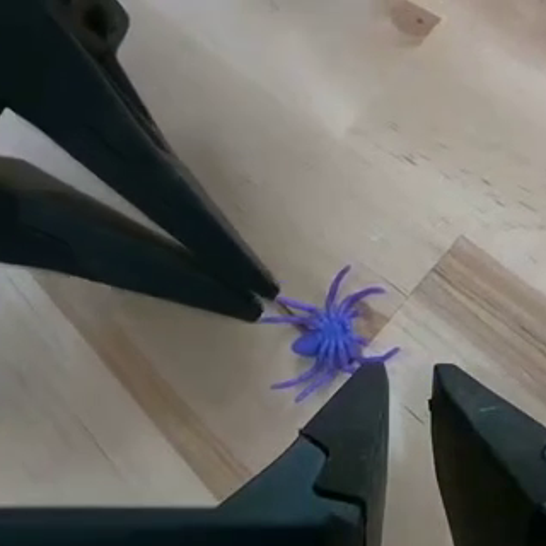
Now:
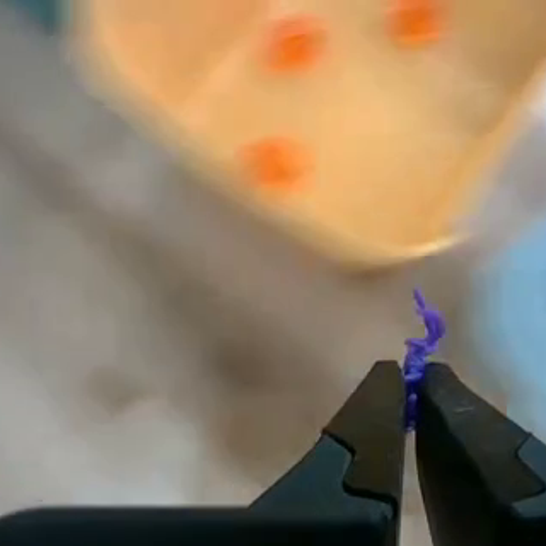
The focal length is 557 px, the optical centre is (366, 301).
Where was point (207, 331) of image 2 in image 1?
out of view
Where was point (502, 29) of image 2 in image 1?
out of view
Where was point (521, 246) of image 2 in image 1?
out of view
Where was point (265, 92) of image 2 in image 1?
out of view
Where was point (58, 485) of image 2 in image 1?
[342, 142]
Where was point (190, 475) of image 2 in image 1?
[536, 107]
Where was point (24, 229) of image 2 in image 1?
out of view
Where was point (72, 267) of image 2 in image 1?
out of view
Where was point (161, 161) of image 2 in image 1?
out of view
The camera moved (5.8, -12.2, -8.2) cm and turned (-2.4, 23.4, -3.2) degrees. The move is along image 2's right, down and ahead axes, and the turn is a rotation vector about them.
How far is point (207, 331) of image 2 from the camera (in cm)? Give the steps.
Match in image 1: out of view, so can't triangulate
Estimated depth ≈ 23.3 cm
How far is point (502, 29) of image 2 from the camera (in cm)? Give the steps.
Match in image 1: out of view, so can't triangulate
Estimated depth ≈ 27.5 cm
